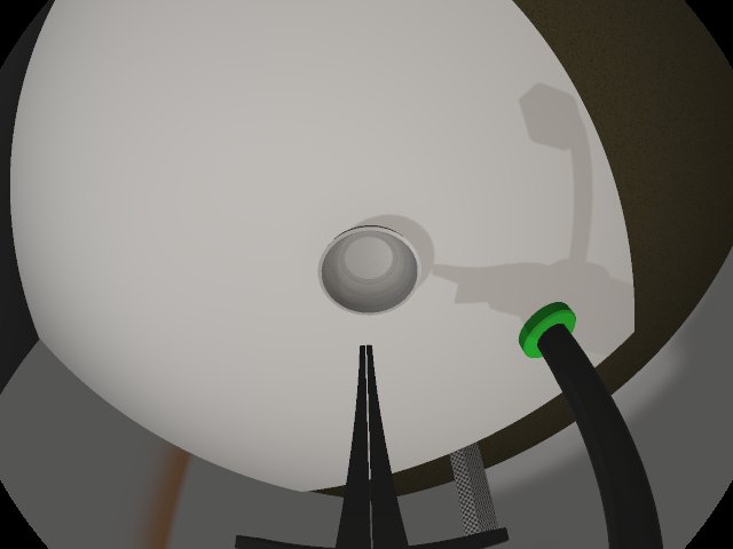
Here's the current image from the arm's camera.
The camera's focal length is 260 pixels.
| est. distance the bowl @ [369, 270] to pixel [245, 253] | 0.121 m |
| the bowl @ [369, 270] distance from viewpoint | 0.242 m |
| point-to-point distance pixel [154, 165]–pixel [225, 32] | 0.139 m |
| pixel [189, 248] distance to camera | 0.228 m |
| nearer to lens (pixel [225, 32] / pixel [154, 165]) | pixel [225, 32] |
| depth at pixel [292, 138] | 0.182 m |
